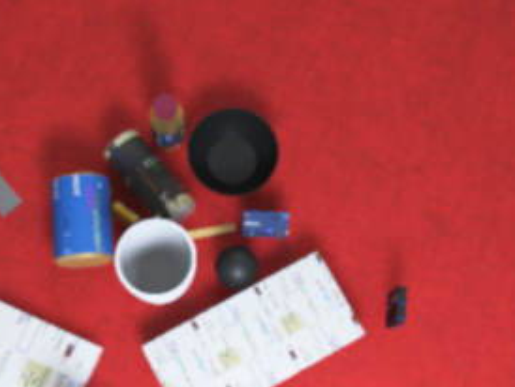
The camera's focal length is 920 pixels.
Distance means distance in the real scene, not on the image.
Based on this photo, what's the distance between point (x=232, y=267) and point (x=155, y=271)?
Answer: 4.3 in
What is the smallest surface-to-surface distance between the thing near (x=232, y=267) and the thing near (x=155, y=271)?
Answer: 1.2 in
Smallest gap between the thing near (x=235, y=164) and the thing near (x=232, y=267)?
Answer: 2.5 in
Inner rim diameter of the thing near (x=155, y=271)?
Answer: 3.4 in
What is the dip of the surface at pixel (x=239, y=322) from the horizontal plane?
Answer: 0 deg
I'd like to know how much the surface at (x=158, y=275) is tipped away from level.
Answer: 0 deg
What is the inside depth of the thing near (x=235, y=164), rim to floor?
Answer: 1.7 in
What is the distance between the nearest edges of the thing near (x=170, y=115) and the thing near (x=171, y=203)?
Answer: 0.5 in
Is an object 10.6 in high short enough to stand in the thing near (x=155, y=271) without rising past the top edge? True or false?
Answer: false
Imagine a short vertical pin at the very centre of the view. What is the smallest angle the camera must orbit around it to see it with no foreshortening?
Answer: 76 deg
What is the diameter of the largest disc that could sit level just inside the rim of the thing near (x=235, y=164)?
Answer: 4.7 in
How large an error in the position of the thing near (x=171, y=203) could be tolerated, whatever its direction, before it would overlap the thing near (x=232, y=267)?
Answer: 2.6 in
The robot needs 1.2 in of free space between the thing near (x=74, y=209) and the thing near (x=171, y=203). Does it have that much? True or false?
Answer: false
